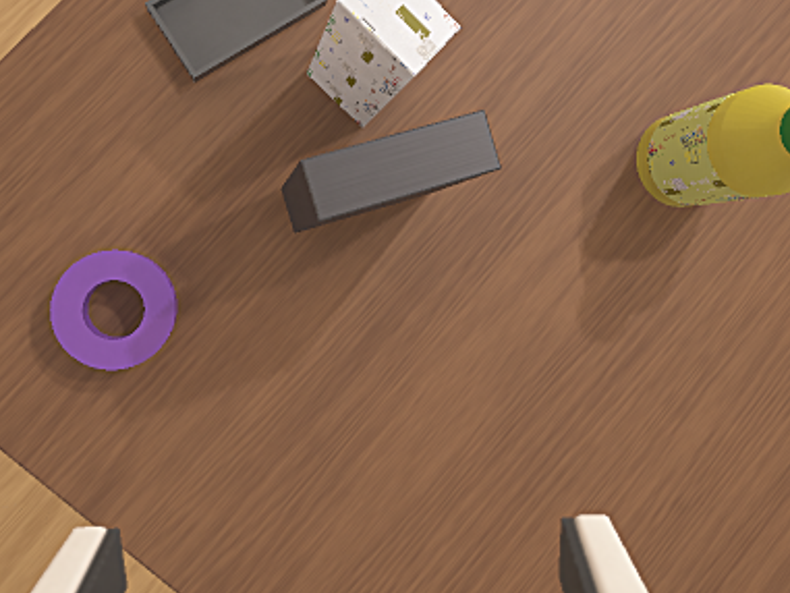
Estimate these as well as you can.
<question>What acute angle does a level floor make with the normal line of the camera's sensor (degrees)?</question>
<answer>79 deg</answer>
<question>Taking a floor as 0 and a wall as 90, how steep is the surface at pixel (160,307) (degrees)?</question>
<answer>0 deg</answer>
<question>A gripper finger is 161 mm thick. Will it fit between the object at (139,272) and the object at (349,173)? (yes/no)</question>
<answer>no</answer>
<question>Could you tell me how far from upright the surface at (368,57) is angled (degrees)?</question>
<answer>0 deg</answer>
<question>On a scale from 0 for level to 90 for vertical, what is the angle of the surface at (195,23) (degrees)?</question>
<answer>0 deg</answer>
